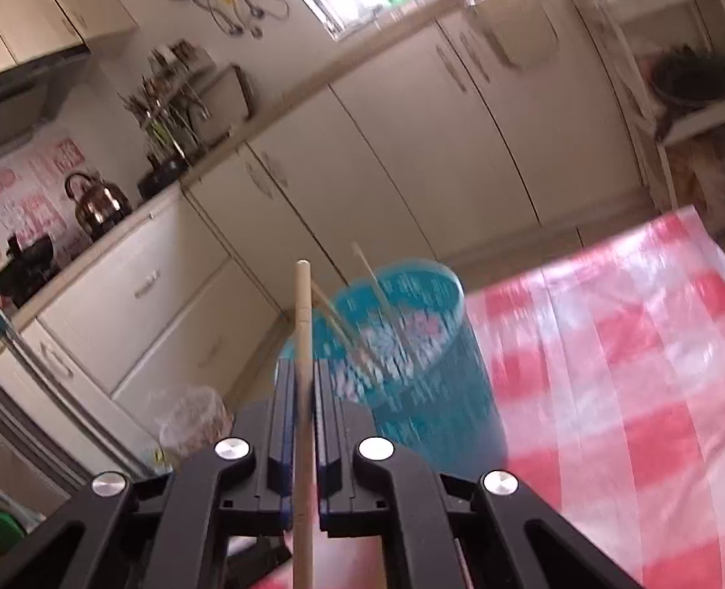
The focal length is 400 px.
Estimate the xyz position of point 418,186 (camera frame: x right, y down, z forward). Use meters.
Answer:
(0.175, -0.324, 1.167)

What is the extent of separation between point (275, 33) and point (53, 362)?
1.548 meters

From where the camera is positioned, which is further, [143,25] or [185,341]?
[143,25]

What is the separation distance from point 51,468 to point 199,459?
63.0 centimetres

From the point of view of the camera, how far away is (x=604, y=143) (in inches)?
35.44

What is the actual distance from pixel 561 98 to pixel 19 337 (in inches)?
54.41

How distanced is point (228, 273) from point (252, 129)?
0.599 meters

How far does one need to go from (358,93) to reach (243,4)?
905mm

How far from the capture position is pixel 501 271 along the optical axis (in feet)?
3.899

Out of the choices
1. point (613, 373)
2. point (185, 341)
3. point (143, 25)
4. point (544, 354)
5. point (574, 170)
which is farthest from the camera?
point (143, 25)

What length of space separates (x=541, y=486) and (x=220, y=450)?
10.38 inches

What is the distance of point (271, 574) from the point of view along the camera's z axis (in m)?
0.205

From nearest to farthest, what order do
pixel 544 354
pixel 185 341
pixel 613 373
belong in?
pixel 613 373, pixel 544 354, pixel 185 341

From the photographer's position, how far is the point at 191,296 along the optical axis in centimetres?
134.4

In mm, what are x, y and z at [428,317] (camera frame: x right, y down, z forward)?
(49, 17, 290)

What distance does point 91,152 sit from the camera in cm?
155.9

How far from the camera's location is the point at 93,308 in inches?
39.48

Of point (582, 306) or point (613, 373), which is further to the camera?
point (582, 306)

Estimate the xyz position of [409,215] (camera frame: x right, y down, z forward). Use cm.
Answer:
(15.4, -25.0, 124.1)

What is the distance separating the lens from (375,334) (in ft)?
0.995

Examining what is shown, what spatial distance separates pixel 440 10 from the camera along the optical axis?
2.669ft

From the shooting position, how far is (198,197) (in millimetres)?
1413

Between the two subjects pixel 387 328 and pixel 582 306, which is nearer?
pixel 387 328
